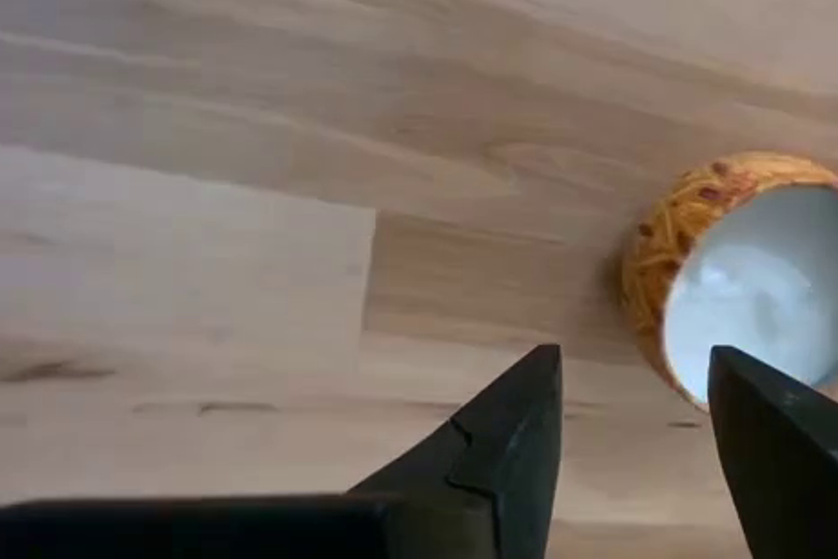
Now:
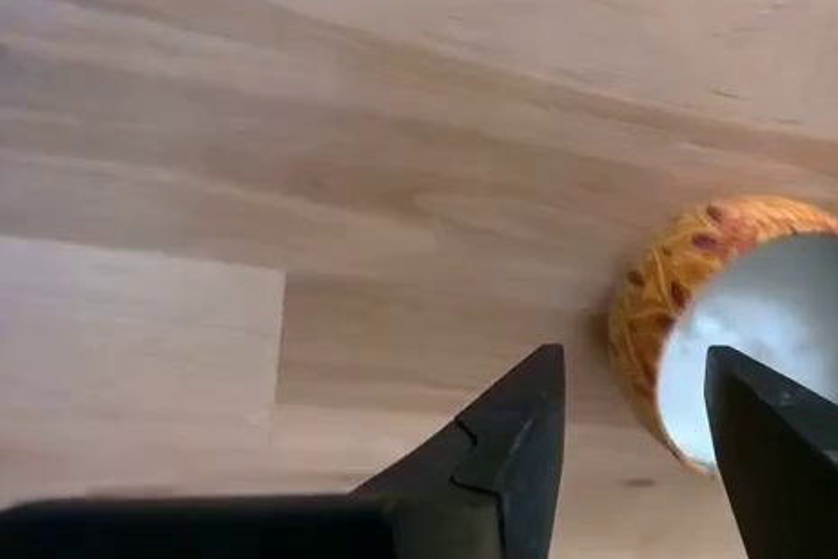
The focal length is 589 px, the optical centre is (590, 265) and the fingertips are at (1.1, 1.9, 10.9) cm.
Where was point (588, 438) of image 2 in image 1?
[611, 378]
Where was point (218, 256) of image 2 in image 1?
[321, 194]
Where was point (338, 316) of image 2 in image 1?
[419, 254]
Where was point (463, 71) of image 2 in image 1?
[538, 29]
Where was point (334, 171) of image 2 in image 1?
[422, 119]
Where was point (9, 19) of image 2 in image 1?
out of view
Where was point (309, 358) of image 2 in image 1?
[392, 292]
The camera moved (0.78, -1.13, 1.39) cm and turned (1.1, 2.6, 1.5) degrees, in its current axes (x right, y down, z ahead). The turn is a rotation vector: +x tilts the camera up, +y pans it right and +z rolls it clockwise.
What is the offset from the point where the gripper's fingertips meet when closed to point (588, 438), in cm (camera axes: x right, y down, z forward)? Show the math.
Match in image 1: (611, 378)
Lens distortion: small
Without the rotation = (611, 378) rotated by (-1.1, -2.6, -1.5) degrees = (587, 389)
Shift in y = 389 − 438 = -49 px
Pixels from centre = 389 − 265 = 124 px
Depth = (focal length × move down − pixels from centre × move ahead) ÷ shift = (589 × (-1.13) − 124 × 1.39) ÷ (-49) = (-665.57 − 172.36) ÷ (-49) = -837.93 ÷ (-49) = 17.1 cm
Right of the camera = (x − centre x) × depth ÷ focal length = (588 − 590) × 17.1 ÷ 589 = -0.1 cm
Down from the camera = (y − centre y) × depth ÷ focal length = (438 − 265) × 17.1 ÷ 589 = 5.0 cm
From the fingertips = (right, down, depth) − fingertips = (-0.1, 5.0, 17.1) − (1.1, 1.9, 10.9) = (-1.2, 3.1, 6.2) cm
Between the fingers? no
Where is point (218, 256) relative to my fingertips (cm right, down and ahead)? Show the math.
Match in image 1: (321, 194)
Lens distortion: small
Without the rotation = (321, 194) rotated by (-1.1, -2.6, -1.5) degrees = (287, 212)
Shift in x = 287 − 218 = 69 px
Pixels from centre = 287 − 590 = -303 px
Depth = (focal length × move right − pixels from centre × move ahead) ÷ shift = (589 × 0.78 − (-303) × 1.39) ÷ 69 = (459.42 − (-421.17)) ÷ 69 = 880.59 ÷ 69 = 12.8 cm
Right of the camera = (x − centre x) × depth ÷ focal length = (218 − 590) × 12.8 ÷ 589 = -8.1 cm
Down from the camera = (y − centre y) × depth ÷ focal length = (256 − 265) × 12.8 ÷ 589 = -0.2 cm
From the fingertips = (right, down, depth) − fingertips = (-8.1, -0.2, 12.8) − (1.1, 1.9, 10.9) = (-9.2, -2.1, 1.9) cm
Between the fingers? no
